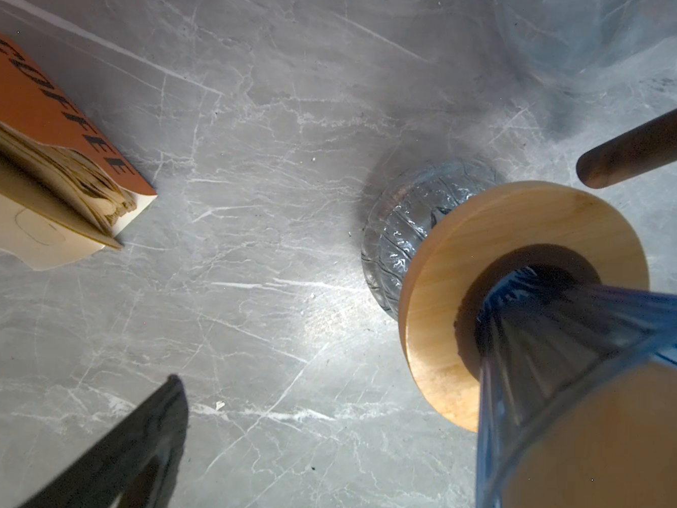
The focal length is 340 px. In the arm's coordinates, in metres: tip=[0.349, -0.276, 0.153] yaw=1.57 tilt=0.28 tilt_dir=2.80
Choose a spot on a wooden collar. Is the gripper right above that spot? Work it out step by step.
Wooden collar: pixel (447, 275)
Where the gripper would land: (329, 239)
Offset right in the picture ≈ 0.039 m
Offset up in the picture ≈ 0.020 m (measured parallel to the ground, though from here the point appears below the landing spot)
Picture right, in the arm's axes = (cos(yaw), sin(yaw)) = (cos(1.57), sin(1.57)) = (0.001, 1.000)
Picture up, in the arm's axes = (-sin(yaw), cos(yaw)) = (-1.000, 0.001)
Move = offset right * picture right + offset up * picture up = 0.039 * (0.001, 1.000) + 0.020 * (-1.000, 0.001) = (-0.020, 0.039) m
Goal = tip + move = (0.349, -0.276) + (-0.020, 0.039) = (0.329, -0.237) m
Distance to move = sqrt((-0.020)^2 + 0.039^2) = 0.044 m
Lined up (within 0.02 m)? 0.044 >= 0.02, so no
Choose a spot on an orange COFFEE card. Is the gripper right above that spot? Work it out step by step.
Orange COFFEE card: pixel (12, 107)
Where the gripper would land: (329, 239)
Offset right in the picture ≈ -0.128 m
Offset up in the picture ≈ 0.076 m
Picture right, in the arm's axes = (cos(yaw), sin(yaw)) = (cos(1.57), sin(1.57)) = (0.001, 1.000)
Picture up, in the arm's axes = (-sin(yaw), cos(yaw)) = (-1.000, 0.001)
Move = offset right * picture right + offset up * picture up = -0.128 * (0.001, 1.000) + 0.076 * (-1.000, 0.001) = (-0.076, -0.128) m
Goal = tip + move = (0.349, -0.276) + (-0.076, -0.128) = (0.273, -0.404) m
Distance to move = sqrt((-0.076)^2 + (-0.128)^2) = 0.149 m
Lined up (within 0.02 m)? 0.149 >= 0.02, so no
